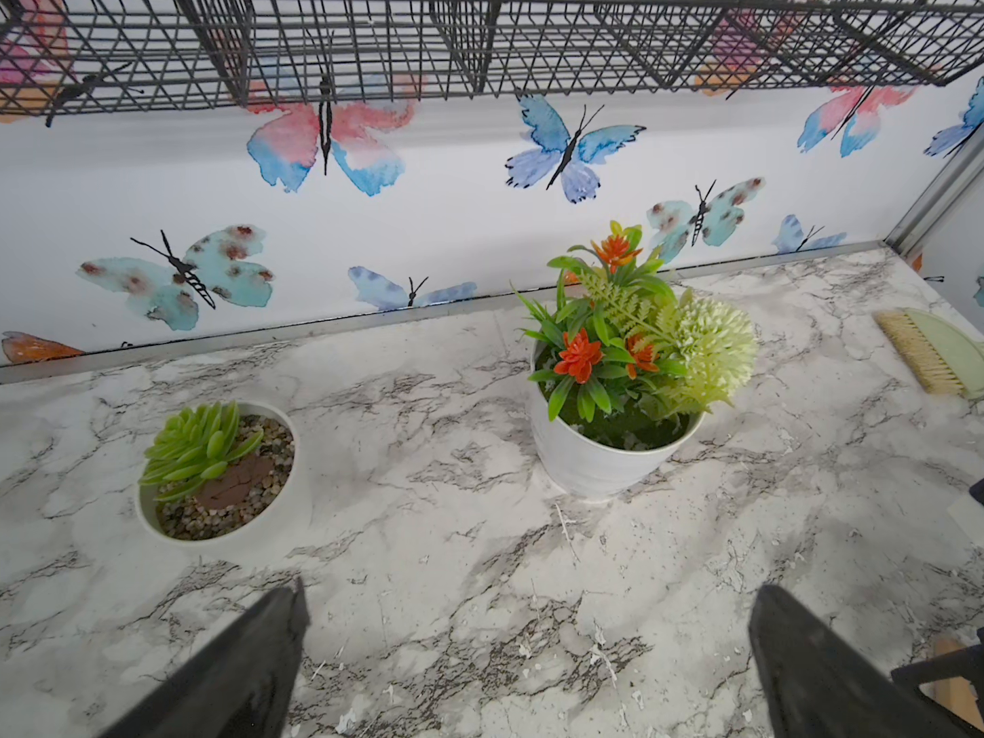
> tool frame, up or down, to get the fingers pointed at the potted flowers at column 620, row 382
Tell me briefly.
It's down in the gripper's frame.
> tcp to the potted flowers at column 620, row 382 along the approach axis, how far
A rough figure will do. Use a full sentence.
For the fingertips to be even with the potted flowers at column 620, row 382, the arm must advance 18 cm.
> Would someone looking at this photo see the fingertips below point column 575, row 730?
No.
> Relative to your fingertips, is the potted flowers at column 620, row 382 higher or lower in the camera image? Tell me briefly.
The potted flowers at column 620, row 382 is higher in the camera image.
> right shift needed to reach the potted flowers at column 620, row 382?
Yes.
